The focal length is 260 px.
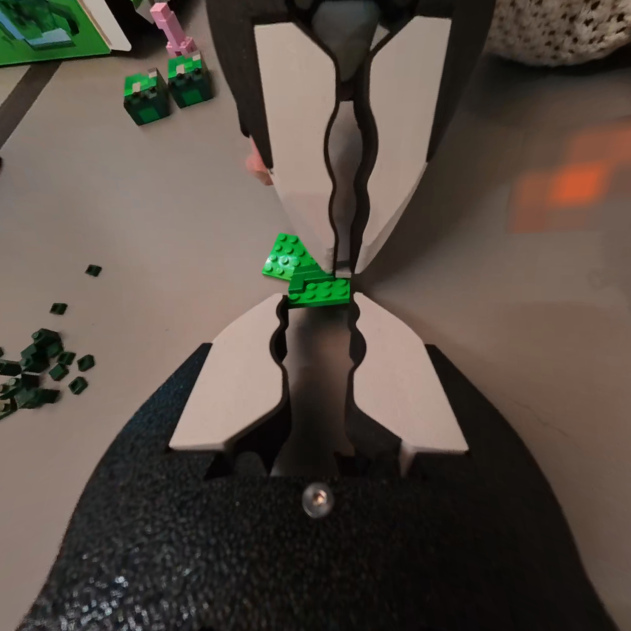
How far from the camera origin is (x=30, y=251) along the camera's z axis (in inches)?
8.37

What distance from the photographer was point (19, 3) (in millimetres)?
272

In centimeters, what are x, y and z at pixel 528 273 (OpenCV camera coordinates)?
(11.9, -2.3, 14.7)

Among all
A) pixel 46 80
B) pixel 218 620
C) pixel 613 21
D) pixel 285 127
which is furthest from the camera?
pixel 46 80

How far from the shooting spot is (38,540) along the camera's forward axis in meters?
0.135

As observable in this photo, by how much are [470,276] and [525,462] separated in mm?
115

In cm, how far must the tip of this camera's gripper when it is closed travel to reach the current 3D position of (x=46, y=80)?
44.5

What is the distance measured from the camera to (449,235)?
163 mm

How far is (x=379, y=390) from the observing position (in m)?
0.076

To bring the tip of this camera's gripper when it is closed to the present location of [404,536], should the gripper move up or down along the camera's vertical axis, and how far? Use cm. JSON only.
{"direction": "down", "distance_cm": 4.7}

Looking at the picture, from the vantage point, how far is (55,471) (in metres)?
0.147

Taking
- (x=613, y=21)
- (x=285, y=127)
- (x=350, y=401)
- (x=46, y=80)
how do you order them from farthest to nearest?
(x=46, y=80), (x=613, y=21), (x=285, y=127), (x=350, y=401)

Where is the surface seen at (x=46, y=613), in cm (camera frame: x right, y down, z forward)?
(-4.1, 4.5, 4.0)

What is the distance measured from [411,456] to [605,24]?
275mm

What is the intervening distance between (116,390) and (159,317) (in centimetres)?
4.9

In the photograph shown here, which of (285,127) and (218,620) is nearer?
(218,620)

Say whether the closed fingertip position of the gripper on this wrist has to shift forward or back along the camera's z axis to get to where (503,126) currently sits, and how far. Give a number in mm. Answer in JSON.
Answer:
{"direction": "forward", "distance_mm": 42}

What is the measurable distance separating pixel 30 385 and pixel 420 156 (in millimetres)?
250

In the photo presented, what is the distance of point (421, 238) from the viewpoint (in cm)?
16.5

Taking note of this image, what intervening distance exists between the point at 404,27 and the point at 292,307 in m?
0.111

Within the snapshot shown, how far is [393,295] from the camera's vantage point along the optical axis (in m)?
0.155

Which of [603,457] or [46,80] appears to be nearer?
[603,457]

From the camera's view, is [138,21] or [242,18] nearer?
[242,18]

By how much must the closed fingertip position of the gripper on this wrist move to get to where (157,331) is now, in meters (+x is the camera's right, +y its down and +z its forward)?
(-0.102, 0.019, 0.025)

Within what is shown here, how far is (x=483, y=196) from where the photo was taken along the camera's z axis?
6.65 inches

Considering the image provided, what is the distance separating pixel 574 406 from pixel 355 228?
0.131 m

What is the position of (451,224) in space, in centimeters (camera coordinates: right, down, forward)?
(8.5, -5.7, 16.5)
